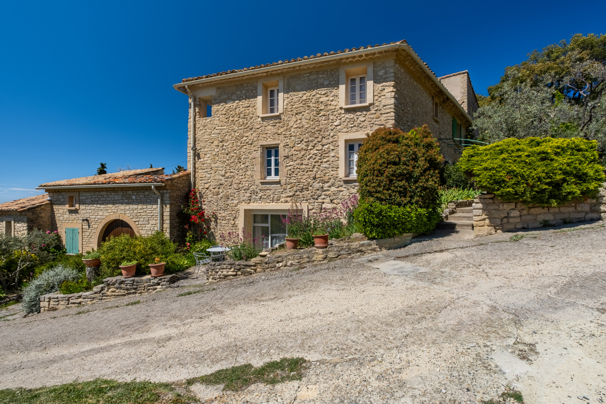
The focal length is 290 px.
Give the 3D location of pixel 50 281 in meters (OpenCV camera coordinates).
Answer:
(-8.33, 2.63, 9.67)

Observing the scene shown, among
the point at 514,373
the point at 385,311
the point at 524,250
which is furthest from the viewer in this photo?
the point at 524,250

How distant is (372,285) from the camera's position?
5484 millimetres

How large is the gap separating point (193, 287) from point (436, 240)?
6.60m

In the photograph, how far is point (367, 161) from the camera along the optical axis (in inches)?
313

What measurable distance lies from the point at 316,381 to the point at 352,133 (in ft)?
27.6

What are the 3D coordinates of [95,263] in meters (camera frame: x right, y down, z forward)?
(-7.55, 2.24, 10.67)

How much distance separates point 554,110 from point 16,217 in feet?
77.6

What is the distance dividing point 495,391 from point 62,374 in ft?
18.0

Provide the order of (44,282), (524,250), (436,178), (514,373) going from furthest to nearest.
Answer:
(44,282)
(436,178)
(524,250)
(514,373)

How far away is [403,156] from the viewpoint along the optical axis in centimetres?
743

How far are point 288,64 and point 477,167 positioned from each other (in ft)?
23.5

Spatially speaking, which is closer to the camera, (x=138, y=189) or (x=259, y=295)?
(x=259, y=295)

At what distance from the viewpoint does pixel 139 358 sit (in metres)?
4.26

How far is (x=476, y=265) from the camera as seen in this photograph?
222 inches

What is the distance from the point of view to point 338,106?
1038 cm

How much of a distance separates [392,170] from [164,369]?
241 inches

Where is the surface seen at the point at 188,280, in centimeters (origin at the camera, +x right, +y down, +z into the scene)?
(-343, 236, 880)

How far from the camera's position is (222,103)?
1222 centimetres

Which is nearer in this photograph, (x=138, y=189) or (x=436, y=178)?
(x=436, y=178)

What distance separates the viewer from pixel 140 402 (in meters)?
3.02

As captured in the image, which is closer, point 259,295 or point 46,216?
point 259,295

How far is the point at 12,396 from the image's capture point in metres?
3.71
